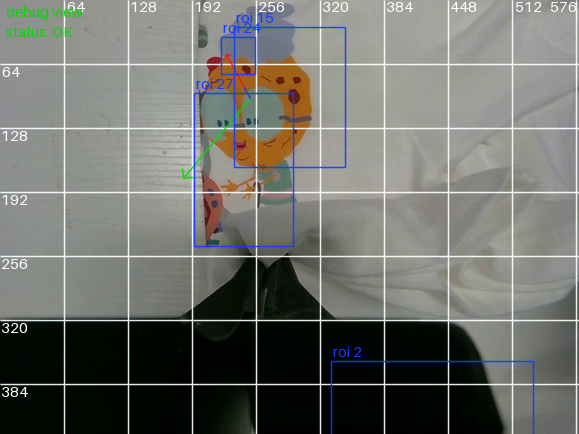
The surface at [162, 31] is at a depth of twenty-two centimetres.
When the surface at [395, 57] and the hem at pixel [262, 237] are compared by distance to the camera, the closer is the hem at pixel [262, 237].
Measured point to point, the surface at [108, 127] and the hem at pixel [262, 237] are fourteen centimetres apart.
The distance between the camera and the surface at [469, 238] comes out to sixteen centimetres.
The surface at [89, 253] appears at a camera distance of twenty-two centimetres.
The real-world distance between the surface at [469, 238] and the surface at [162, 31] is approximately twenty-one centimetres.
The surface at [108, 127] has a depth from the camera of twenty-one centimetres.
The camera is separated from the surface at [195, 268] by twenty-two centimetres.
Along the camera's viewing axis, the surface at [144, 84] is twenty-two centimetres out.
